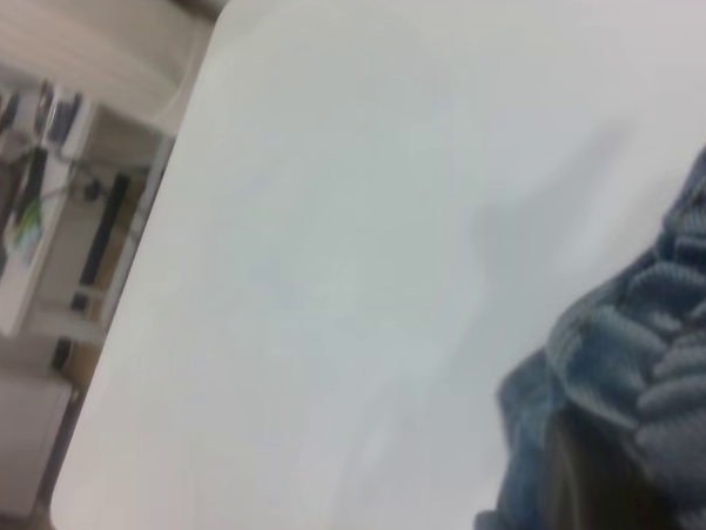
What is the distance between pixel <589, 240> and pixel <160, 267>, measured point to point? (Unit: inches) Format: JSON
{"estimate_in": 18.4}
Where along the depth axis is pixel <120, 447>, counting from the camera? (Unit: inches) Format: JSON
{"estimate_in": 26.4}
How far off is pixel <589, 240> from whoever took this picture? (Unit: inches) Format: JSON
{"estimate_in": 14.1}
